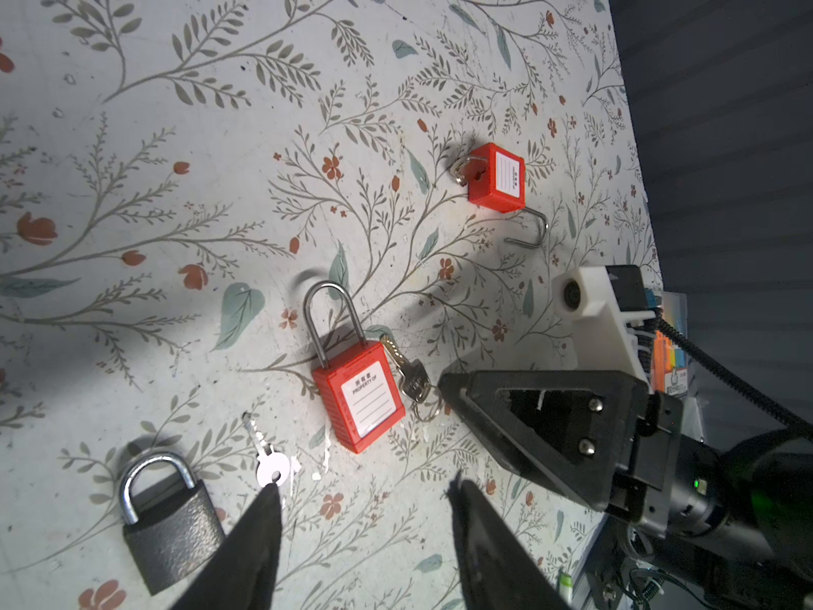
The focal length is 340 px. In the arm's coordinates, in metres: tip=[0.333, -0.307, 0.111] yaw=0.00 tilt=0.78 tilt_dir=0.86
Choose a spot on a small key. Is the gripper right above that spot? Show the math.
Small key: pixel (273, 471)
Spot straight below the gripper: (260, 429)
Gap right in the picture ≈ 0.008 m
Gap up in the picture ≈ -0.021 m
Picture right, in the arm's axes = (cos(yaw), sin(yaw)) = (cos(0.00), sin(0.00)) = (1.000, 0.000)
Picture up, in the arm's axes = (-sin(yaw), cos(yaw)) = (0.000, 1.000)
Move = gap right × picture right + gap up × picture up = 0.008 × (1.000, 0.000) + (-0.021) × (0.000, 1.000) = (0.008, -0.021) m
New position = tip + move = (0.333, -0.307) + (0.008, -0.021) = (0.341, -0.328) m
Distance to move = √(0.008² + (-0.021)²) = 0.022 m
Lined up (within 0.02 m)? 0.022 ≥ 0.02, so no
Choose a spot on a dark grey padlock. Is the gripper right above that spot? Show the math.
Dark grey padlock: pixel (172, 537)
Spot straight below the gripper: (260, 429)
Gap right in the picture ≈ -0.039 m
Gap up in the picture ≈ -0.033 m
Picture right, in the arm's axes = (cos(yaw), sin(yaw)) = (cos(0.00), sin(0.00)) = (1.000, 0.000)
Picture up, in the arm's axes = (-sin(yaw), cos(yaw)) = (0.000, 1.000)
Move = gap right × picture right + gap up × picture up = -0.039 × (1.000, 0.000) + (-0.033) × (0.000, 1.000) = (-0.039, -0.033) m
New position = tip + move = (0.333, -0.307) + (-0.039, -0.033) = (0.294, -0.340) m
Distance to move = √((-0.039)² + (-0.033)²) = 0.051 m
Lined up (within 0.02 m)? 0.051 ≥ 0.02, so no
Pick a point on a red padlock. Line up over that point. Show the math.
Red padlock: pixel (354, 379)
Spot straight below the gripper: (260, 429)
Gap right in the picture ≈ 0.044 m
Gap up in the picture ≈ 0.023 m
Picture right, in the arm's axes = (cos(yaw), sin(yaw)) = (cos(0.00), sin(0.00)) = (1.000, 0.000)
Picture up, in the arm's axes = (-sin(yaw), cos(yaw)) = (0.000, 1.000)
Move = gap right × picture right + gap up × picture up = 0.044 × (1.000, 0.000) + 0.023 × (0.000, 1.000) = (0.044, 0.023) m
New position = tip + move = (0.333, -0.307) + (0.044, 0.023) = (0.377, -0.284) m
Distance to move = √(0.044² + 0.023²) = 0.050 m
Lined up to begin with (within 0.02 m)? 0.050 ≥ 0.02, so no
